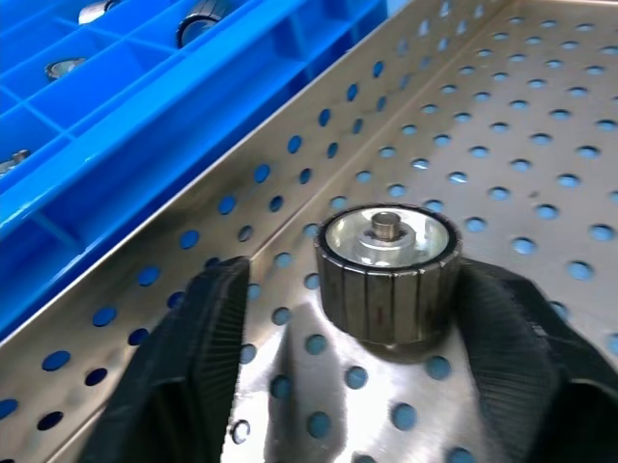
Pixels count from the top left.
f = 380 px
pixel <296, 322> depth from viewpoint: 11.9 centimeters
farther of pixel <399, 299> and pixel <351, 58>: pixel <351, 58>
pixel <296, 322> / pixel <377, 279> distance: 3.9 centimeters
pixel <92, 149> camera range: 10.2 centimeters
distance pixel <259, 206> to pixel <399, 299>: 6.2 centimeters
